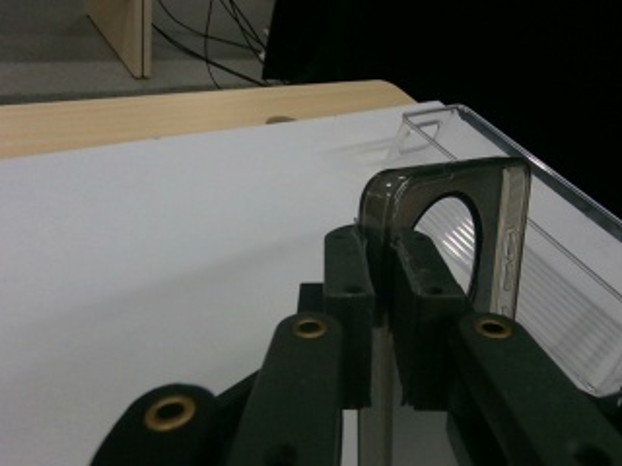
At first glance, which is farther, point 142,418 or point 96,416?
point 96,416

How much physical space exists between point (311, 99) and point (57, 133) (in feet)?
0.903

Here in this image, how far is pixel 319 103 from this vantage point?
0.518 m

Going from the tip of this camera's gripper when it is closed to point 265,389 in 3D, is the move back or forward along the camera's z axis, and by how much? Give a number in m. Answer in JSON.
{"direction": "back", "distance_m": 0.054}

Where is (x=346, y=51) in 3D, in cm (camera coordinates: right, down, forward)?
(11.9, -59.4, 137.2)

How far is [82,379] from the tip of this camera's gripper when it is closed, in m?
0.179

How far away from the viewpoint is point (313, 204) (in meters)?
0.359

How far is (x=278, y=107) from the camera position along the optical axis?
49.2 cm

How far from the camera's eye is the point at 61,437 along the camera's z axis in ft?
0.646

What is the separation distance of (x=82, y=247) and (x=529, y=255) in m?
0.357

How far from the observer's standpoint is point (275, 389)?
58 mm

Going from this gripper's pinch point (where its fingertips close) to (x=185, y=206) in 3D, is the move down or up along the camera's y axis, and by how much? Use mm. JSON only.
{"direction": "up", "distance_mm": 27}

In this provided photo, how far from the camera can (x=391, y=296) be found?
0.316 feet

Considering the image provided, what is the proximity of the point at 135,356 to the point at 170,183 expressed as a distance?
0.143 meters

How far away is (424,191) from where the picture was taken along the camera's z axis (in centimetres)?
11.0

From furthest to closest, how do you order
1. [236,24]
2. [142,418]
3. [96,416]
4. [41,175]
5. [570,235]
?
[236,24]
[570,235]
[41,175]
[96,416]
[142,418]

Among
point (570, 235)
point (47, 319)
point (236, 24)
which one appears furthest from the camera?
point (236, 24)

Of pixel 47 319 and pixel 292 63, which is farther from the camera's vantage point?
pixel 292 63

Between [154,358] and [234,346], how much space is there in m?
0.043

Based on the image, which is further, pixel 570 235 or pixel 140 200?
pixel 570 235

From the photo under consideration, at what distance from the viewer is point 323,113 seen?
0.505 metres

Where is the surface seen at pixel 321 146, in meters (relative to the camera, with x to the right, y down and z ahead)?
(0.011, -0.087, 0.425)

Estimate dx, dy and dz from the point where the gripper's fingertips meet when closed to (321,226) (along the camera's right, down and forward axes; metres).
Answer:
(-0.008, -0.013, 0.230)

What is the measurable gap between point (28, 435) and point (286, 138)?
306mm

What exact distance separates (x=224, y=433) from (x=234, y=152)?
0.337m

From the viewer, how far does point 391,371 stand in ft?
0.330

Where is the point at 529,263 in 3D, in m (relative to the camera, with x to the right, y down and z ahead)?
(0.197, 0.027, 0.366)
